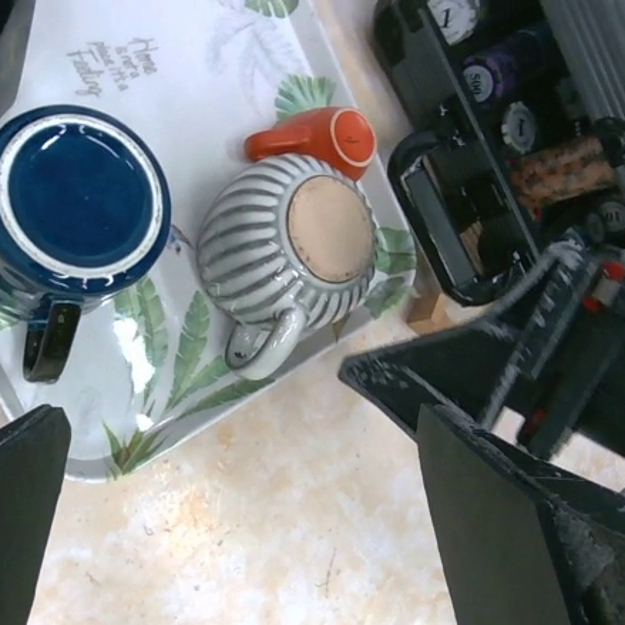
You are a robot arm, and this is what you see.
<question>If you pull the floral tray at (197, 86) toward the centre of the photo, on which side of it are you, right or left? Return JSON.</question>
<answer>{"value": "right"}</answer>
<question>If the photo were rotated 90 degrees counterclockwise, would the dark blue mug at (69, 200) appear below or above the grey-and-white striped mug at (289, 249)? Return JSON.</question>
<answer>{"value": "below"}</answer>
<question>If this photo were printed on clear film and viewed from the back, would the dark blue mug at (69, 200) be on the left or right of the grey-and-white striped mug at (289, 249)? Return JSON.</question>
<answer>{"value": "right"}</answer>
